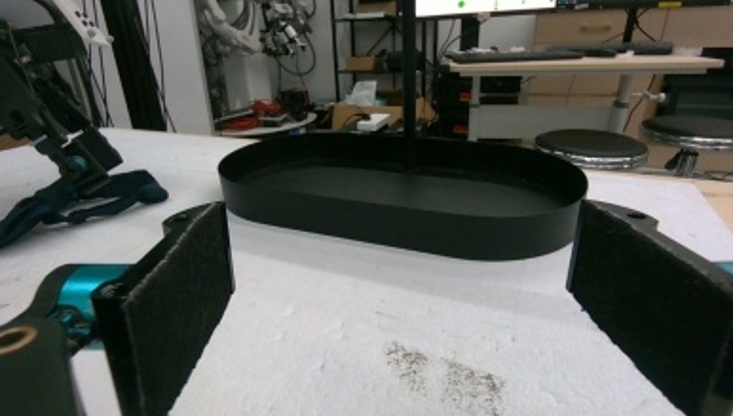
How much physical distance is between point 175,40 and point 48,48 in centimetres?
200.1

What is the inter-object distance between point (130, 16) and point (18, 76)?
1.12m

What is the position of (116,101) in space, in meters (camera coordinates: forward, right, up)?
(1.590, -0.983, 0.419)

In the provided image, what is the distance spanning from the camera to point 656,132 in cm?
135.6

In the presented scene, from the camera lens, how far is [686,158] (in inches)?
53.89

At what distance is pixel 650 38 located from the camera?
189.9 cm

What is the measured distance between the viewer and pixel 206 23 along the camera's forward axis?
7.723 feet

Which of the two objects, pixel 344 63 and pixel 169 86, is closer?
pixel 169 86

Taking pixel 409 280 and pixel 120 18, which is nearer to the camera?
pixel 409 280

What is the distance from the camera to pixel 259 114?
2505mm

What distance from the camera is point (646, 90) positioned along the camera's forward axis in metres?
2.07

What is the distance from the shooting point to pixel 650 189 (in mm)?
351

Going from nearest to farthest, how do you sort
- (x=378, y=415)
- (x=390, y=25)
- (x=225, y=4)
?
1. (x=378, y=415)
2. (x=225, y=4)
3. (x=390, y=25)

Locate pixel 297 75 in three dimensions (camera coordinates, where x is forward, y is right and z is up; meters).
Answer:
(3.176, -0.537, 1.029)

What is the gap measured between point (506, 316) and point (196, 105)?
7.413ft

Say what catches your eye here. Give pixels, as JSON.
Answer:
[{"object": "black tray", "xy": [401, 202]}]

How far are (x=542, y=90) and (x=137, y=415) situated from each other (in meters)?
2.55

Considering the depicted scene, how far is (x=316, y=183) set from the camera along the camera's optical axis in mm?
384
